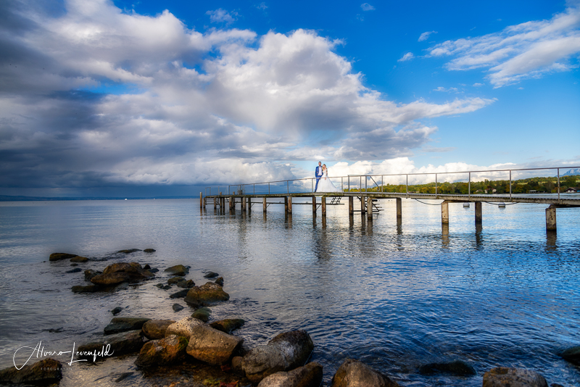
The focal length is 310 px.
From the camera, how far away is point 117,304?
9711mm

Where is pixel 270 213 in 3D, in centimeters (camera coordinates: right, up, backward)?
(-345, -358, -5572)

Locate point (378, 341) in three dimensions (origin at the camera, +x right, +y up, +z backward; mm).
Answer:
(1902, -3176, -6645)

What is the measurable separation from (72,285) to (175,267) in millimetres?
3801

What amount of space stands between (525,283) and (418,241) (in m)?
9.18

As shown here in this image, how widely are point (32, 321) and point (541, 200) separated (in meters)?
25.1

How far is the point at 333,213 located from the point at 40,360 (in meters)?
46.8

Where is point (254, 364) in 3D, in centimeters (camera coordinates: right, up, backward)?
(-62, -295, -535)

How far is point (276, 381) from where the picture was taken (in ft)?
15.6

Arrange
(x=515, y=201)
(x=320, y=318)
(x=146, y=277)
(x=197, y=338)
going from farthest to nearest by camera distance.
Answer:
(x=515, y=201) → (x=146, y=277) → (x=320, y=318) → (x=197, y=338)

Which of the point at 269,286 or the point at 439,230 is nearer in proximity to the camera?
the point at 269,286

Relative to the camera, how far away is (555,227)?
20.7 metres

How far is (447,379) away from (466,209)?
55168 mm

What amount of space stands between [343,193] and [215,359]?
29.0 meters

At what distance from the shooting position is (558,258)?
13961 millimetres

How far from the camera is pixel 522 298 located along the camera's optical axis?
8.88 metres

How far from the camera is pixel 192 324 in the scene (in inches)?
268

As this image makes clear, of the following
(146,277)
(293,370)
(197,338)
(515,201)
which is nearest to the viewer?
(293,370)

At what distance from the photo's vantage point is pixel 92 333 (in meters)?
7.56

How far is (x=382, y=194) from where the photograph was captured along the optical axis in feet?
96.0

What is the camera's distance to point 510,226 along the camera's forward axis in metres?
26.7

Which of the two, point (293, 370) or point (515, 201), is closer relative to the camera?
point (293, 370)
